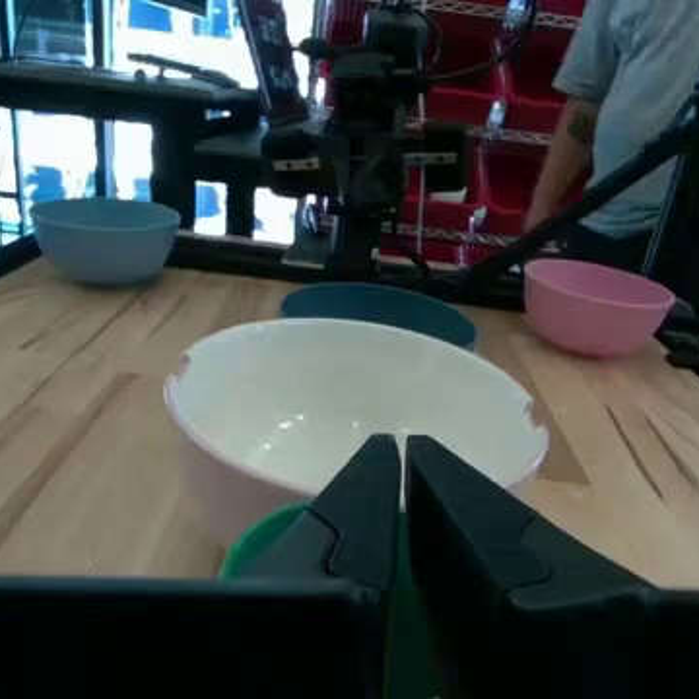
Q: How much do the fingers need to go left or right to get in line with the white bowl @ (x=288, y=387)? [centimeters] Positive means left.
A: 4.1
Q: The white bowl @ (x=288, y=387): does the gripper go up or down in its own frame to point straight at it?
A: down
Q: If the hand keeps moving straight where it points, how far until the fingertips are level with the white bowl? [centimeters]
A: 24.8
